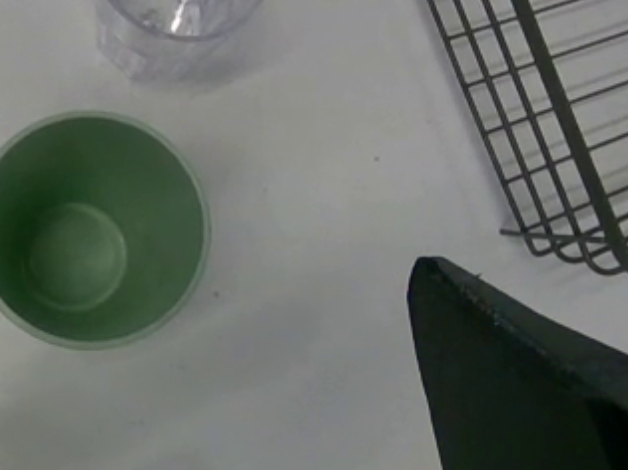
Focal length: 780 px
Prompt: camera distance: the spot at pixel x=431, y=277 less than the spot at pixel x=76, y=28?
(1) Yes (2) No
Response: 1

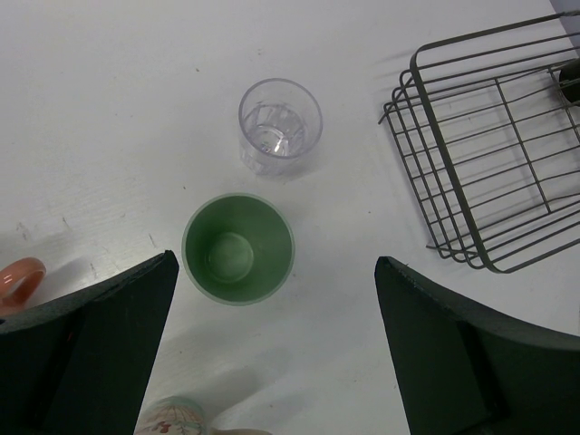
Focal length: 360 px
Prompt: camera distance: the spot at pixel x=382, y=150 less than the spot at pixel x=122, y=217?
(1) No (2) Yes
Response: 1

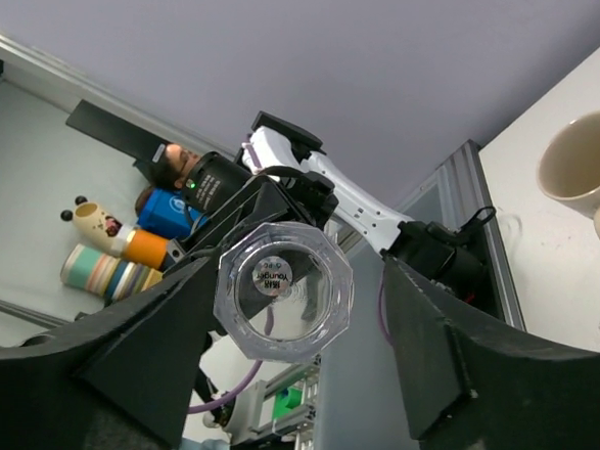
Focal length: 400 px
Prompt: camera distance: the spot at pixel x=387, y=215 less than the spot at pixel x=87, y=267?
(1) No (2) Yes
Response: 2

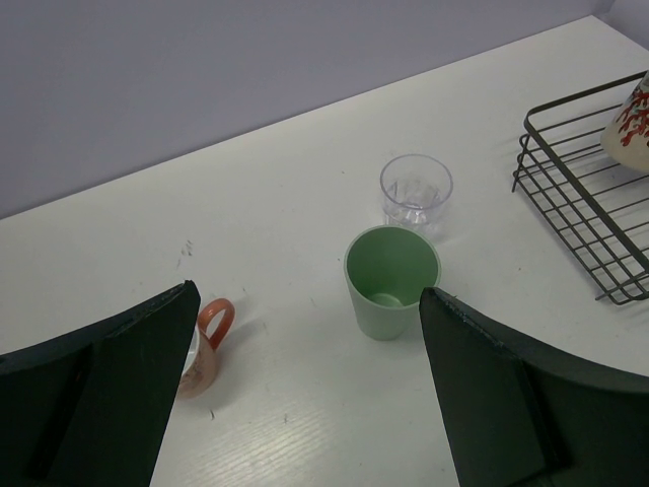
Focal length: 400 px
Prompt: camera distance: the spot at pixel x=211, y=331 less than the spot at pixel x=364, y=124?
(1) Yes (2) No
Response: 1

